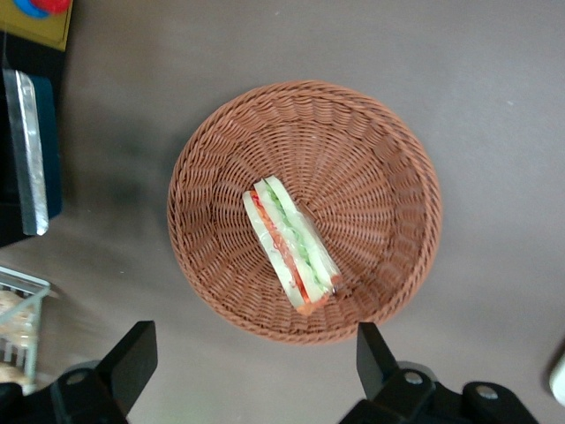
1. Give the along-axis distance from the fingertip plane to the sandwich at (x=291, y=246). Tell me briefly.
Roughly 17.2 cm.
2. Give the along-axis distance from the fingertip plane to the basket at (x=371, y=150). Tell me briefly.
Roughly 23.4 cm.
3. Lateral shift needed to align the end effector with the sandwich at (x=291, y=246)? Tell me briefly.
It comes to 2.0 cm right.
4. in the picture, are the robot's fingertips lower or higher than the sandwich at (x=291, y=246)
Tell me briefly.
The robot's fingertips are lower in the picture.
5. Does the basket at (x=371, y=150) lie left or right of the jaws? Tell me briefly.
Right, as far as I can tell.
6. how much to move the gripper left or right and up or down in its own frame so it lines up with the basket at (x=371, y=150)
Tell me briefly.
Move the gripper 10.9 cm right and 8.8 cm up.
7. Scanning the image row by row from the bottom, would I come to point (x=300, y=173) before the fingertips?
No.
